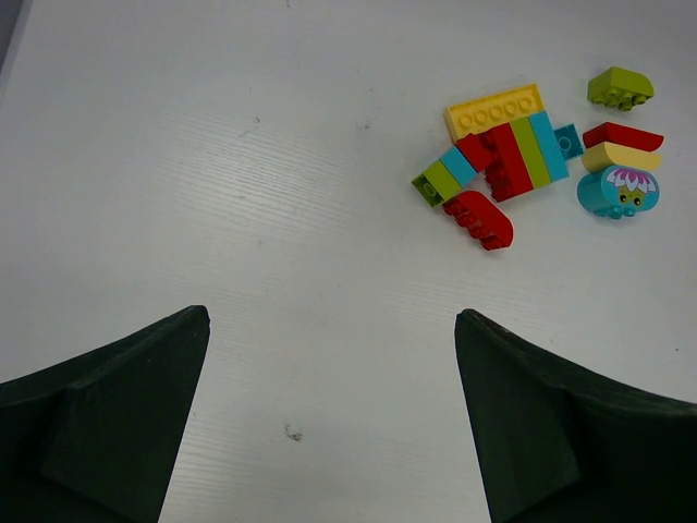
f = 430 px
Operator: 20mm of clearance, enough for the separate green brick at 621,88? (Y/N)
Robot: N
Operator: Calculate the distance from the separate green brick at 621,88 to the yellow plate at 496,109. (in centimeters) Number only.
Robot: 12.1
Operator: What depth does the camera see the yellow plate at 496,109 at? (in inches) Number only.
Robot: 15.3
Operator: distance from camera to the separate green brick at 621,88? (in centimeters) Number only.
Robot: 39.2
